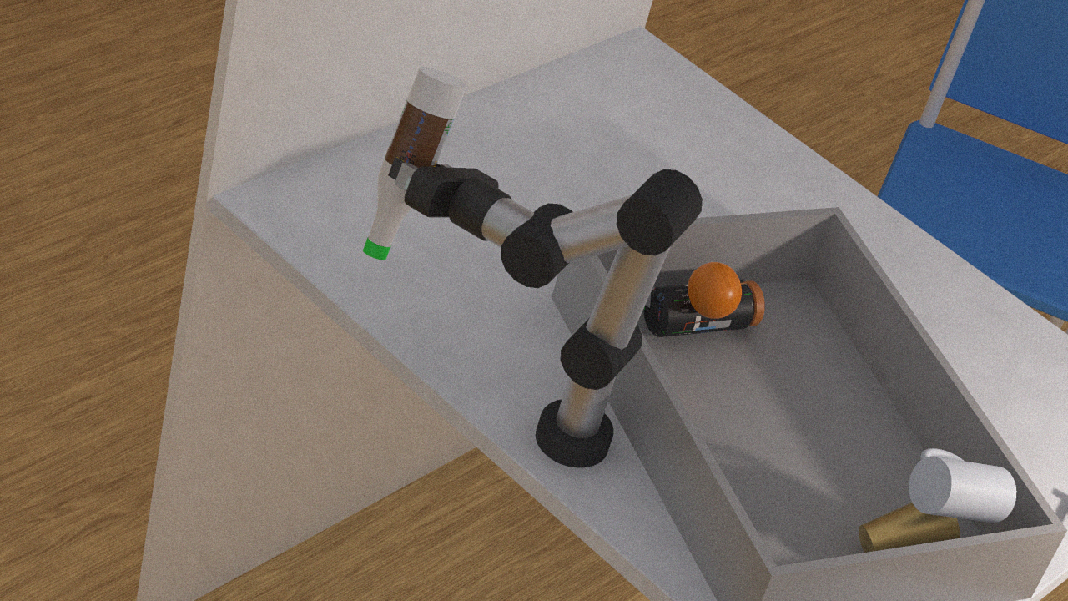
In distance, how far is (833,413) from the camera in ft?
9.269

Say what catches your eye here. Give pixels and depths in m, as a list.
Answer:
- bottle (414, 148): 2.555 m
- jar (684, 319): 2.833 m

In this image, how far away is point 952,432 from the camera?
9.018ft

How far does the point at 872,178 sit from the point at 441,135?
2.415 meters

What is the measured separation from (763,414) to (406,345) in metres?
0.462

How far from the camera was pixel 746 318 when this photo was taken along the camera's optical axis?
2.874 m

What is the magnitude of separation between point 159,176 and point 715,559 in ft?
6.794

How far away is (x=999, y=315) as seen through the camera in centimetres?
306.6

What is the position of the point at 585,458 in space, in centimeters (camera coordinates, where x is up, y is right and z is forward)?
(-19.0, 6.2, 263.7)

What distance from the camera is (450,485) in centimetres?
382.1

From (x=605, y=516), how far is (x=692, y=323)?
35.3cm

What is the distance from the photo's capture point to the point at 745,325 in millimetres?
2884

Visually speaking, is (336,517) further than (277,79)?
Yes

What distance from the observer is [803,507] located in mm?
2680

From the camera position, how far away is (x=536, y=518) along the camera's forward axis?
380.5 cm

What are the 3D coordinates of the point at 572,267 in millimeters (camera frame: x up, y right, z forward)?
(42, 50, 2816)

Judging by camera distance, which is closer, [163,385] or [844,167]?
[163,385]

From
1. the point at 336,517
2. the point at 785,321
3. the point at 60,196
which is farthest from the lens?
the point at 60,196
